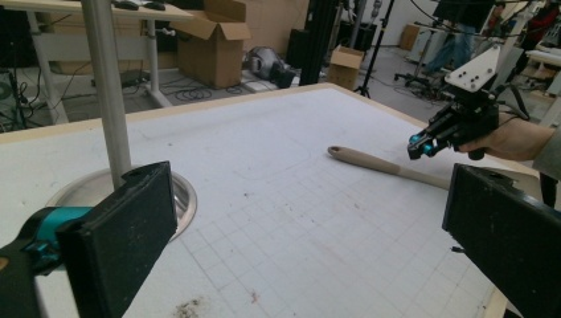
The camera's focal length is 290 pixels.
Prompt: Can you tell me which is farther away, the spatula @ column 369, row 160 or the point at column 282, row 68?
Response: The point at column 282, row 68

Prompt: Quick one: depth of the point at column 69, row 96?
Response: Approx. 182.9 cm

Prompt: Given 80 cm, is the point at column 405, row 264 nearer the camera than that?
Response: Yes

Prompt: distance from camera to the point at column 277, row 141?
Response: Approx. 49.8 cm

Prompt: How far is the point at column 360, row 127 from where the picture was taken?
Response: Approx. 61.3 cm

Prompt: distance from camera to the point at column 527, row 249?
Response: Approx. 6.3 cm

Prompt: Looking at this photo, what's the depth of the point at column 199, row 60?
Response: Approx. 232.4 cm

